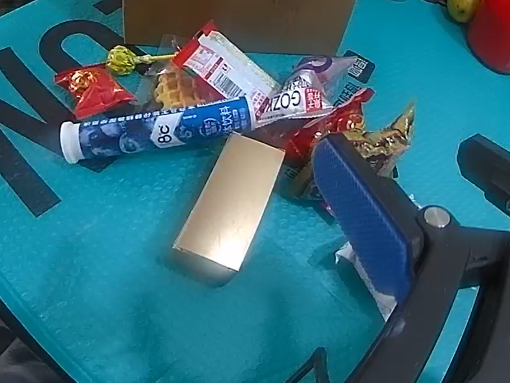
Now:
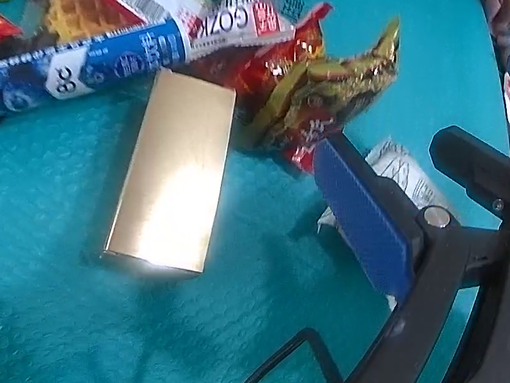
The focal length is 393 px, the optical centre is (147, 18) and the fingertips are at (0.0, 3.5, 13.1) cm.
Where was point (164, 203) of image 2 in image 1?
[219, 220]
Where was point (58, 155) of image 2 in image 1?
[153, 188]
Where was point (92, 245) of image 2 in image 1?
[166, 251]
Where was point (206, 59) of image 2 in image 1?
[268, 127]
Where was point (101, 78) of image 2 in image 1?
[190, 135]
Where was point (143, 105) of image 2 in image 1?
[216, 157]
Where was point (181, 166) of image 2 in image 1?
[235, 199]
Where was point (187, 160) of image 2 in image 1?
[241, 195]
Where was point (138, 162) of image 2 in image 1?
[205, 193]
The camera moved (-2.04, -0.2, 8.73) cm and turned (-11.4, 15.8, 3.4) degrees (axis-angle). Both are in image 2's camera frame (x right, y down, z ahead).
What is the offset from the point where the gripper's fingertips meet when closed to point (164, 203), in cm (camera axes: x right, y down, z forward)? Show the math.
Same point in image 1: (219, 220)
Lens distortion: too large to triangulate
Depth by eye: about 16.0 cm
Right of the camera: about 0.8 cm
Down from the camera: about 8.2 cm
From the fingertips = (right, down, depth) - fingertips = (0.8, 8.2, 16.0) - (0.0, 3.5, 13.1) = (0.8, 4.7, 2.9) cm
Is that point where the fingertips would close? no
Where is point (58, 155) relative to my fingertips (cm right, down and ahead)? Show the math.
Same point in image 1: (153, 188)
Lens distortion: too large to triangulate
Depth by eye: about 20.3 cm
Right of the camera: about -4.9 cm
Down from the camera: about 7.5 cm
From the fingertips = (right, down, depth) - fingertips = (-4.9, 7.5, 20.3) - (0.0, 3.5, 13.1) = (-4.9, 4.0, 7.2) cm
Is that point where the fingertips would close? no
